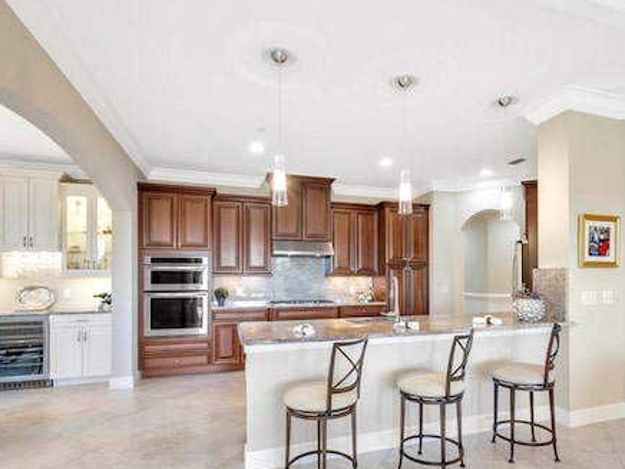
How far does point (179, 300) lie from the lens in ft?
17.6

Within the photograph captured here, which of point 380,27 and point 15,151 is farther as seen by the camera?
point 15,151

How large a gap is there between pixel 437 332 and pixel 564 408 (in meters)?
1.50

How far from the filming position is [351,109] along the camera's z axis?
11.9 feet

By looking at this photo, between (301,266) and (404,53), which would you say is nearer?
(404,53)

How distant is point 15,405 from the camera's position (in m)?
4.32

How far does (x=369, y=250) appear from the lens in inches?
249

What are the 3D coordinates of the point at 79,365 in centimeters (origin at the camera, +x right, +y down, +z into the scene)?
(-287, 166, 506)

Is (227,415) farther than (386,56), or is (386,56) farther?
(227,415)

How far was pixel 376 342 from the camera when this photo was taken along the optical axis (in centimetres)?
294

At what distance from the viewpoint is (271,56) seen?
2.84m

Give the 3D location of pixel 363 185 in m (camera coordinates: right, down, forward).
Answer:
(0.91, -0.82, 6.52)

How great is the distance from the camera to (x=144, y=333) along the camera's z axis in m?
5.27

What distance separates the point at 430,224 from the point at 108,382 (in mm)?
5132

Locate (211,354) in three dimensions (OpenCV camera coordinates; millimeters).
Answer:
(-1363, 1684, 5380)

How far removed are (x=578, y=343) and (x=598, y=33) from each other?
2410 mm

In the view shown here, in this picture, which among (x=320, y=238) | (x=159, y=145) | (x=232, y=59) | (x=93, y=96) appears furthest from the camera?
(x=320, y=238)

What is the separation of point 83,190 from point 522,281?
617 centimetres

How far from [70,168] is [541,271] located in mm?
6056

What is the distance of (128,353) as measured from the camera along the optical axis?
4.89 metres

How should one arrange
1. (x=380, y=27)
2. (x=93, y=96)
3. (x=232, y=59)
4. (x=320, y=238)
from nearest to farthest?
(x=380, y=27)
(x=232, y=59)
(x=93, y=96)
(x=320, y=238)

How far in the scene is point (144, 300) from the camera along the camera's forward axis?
17.5ft

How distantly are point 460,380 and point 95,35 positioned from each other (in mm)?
3303
